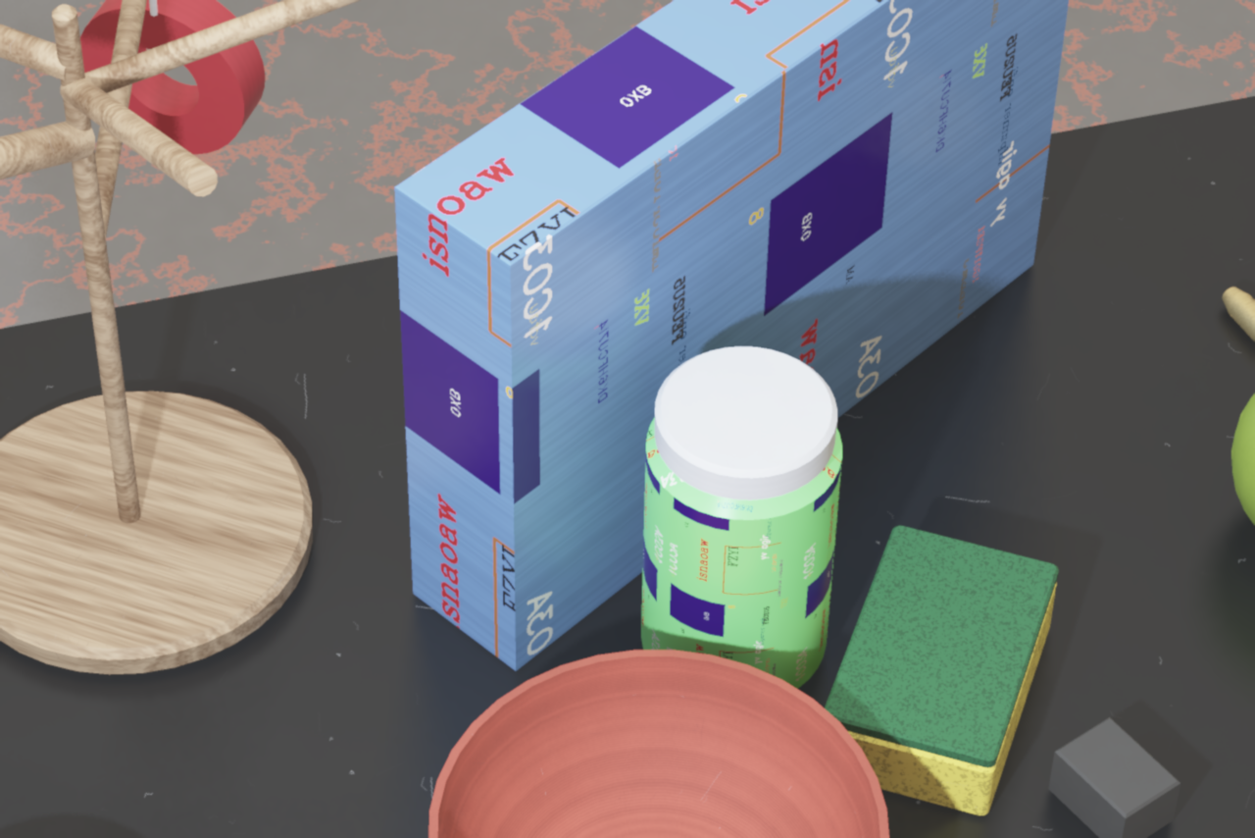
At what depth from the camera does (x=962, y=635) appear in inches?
49.42

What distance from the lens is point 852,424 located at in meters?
1.374

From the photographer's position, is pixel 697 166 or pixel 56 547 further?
pixel 56 547

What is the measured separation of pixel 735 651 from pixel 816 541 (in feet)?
0.178

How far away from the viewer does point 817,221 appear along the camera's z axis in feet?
4.192

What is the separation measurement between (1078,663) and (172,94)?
1.338ft

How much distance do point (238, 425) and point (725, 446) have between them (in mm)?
242

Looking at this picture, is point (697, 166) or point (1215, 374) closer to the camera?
point (697, 166)

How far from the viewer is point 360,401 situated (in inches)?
54.28

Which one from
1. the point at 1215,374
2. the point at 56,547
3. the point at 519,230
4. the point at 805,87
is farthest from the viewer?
the point at 1215,374

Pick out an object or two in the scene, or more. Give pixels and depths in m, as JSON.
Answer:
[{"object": "sponge", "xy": [943, 665], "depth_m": 1.245}]

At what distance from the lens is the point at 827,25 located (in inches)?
48.09

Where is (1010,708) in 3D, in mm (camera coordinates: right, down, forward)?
(134, 102, 1232)

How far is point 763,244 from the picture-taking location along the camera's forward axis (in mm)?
1257

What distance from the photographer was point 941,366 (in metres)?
1.397

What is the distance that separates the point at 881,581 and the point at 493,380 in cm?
17.9

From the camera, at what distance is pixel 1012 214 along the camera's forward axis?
139.8 centimetres

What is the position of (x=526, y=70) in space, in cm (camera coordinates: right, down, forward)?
(-7.9, -27.3, 275.3)
